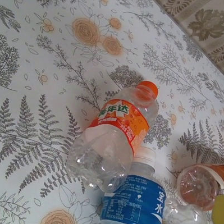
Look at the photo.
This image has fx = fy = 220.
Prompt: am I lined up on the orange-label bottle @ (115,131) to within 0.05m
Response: yes

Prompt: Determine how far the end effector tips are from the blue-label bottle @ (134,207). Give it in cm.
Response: about 11.6cm

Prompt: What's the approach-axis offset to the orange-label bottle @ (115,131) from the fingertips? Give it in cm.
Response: about 11.2cm

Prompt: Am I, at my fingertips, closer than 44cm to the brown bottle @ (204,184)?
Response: yes

